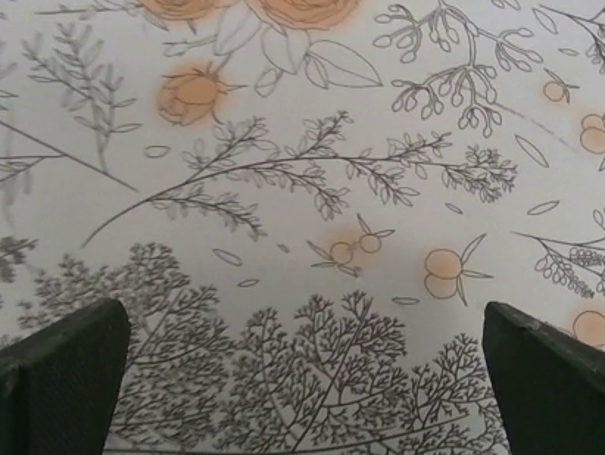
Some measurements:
**Question:** Are the camera and the spot at [83, 139] separated by more than 0.07 m? (yes/no)
**Answer:** Yes.

**Question:** 0.3 m: is the spot at [479, 349] farther than that from the camera? (yes/no)
**Answer:** No.

**Question:** the depth at the spot at [74, 28]?
**Answer:** 0.183 m.

**Question:** I want to know how far the spot at [172, 398] is from the spot at [389, 192].
**Answer:** 0.087 m.

**Question:** Does the spot at [483, 99] lie beyond 0.3 m of the camera? (yes/no)
**Answer:** No.

**Question:** Is the spot at [172, 398] in excess of 0.07 m from the lens? (yes/no)
**Answer:** Yes.

**Question:** Find the depth of the spot at [468, 205].
**Answer:** 0.177 m.

